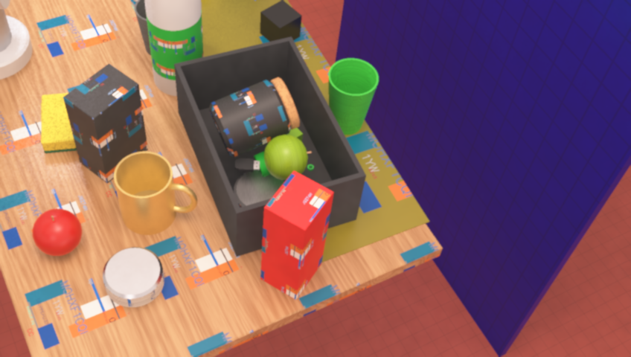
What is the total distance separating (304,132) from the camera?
137.5 cm

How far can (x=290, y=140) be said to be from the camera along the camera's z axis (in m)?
1.19

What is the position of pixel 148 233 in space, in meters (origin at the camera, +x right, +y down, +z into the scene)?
(-0.255, 0.085, 1.237)

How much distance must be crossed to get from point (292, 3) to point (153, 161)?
5.147 ft

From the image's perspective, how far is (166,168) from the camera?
121.4 centimetres

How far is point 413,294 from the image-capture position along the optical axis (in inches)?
81.84

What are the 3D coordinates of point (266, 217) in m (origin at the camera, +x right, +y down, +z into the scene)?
(-0.065, 0.051, 1.068)

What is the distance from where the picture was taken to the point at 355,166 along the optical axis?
119.7cm

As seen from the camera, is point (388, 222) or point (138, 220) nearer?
point (138, 220)

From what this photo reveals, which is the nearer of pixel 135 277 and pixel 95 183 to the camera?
pixel 135 277

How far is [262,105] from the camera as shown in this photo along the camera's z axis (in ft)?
3.89

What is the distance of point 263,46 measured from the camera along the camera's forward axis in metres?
1.32

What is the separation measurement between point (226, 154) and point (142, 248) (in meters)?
0.23

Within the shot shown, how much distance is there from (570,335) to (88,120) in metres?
1.39

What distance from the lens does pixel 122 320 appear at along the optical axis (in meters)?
1.15

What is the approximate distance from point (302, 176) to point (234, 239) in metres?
0.18

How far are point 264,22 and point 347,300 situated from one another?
84.6 cm

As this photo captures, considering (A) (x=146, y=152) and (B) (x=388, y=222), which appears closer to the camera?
(A) (x=146, y=152)

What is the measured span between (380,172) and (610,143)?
39.3cm

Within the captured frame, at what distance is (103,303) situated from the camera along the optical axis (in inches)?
45.95

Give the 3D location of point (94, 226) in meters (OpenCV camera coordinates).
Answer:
(-0.339, 0.073, 1.240)
